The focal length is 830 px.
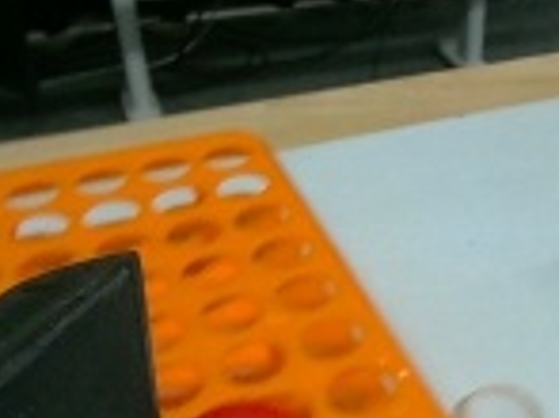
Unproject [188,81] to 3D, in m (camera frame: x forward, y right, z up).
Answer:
(1.979, -0.190, 0.284)

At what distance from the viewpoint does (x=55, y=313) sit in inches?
3.16

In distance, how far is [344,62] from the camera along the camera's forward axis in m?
2.05

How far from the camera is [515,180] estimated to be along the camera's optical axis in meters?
0.39

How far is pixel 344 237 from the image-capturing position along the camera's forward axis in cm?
36.1

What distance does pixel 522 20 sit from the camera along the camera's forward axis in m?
2.24

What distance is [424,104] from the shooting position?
0.51 m

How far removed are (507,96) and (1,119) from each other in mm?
1555

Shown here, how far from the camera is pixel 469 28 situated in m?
1.90

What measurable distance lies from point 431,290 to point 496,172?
0.10 meters

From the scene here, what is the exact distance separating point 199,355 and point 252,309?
24mm

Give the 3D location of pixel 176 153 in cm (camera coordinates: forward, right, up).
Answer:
(33.3, -3.6, 2.1)

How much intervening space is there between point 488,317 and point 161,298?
125 mm

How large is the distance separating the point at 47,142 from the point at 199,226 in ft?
0.73

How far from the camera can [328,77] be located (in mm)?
1975

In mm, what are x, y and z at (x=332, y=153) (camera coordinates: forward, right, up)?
(423, 28, 28)

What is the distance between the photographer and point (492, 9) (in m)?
2.32

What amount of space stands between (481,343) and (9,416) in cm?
24.7
